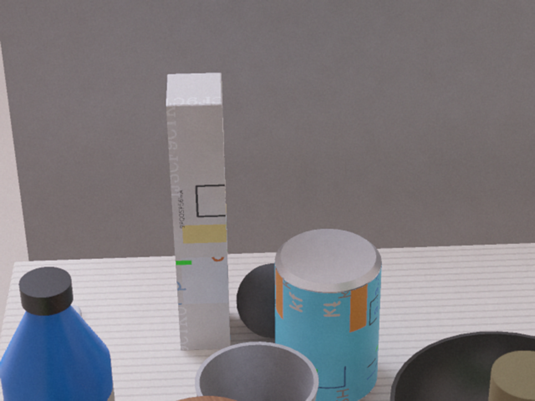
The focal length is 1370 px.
What is the distance between the camera and pixel (459, 304)?
108.0 centimetres
What is the distance between the camera and the can at pixel (331, 308)?
92.6 centimetres
What is the distance between the camera and the box at pixel (199, 209)?
96.7 centimetres
What is the distance between the camera and pixel (412, 344)?
103.8 centimetres
What is the distance between the camera and pixel (454, 398)?
96.7 centimetres
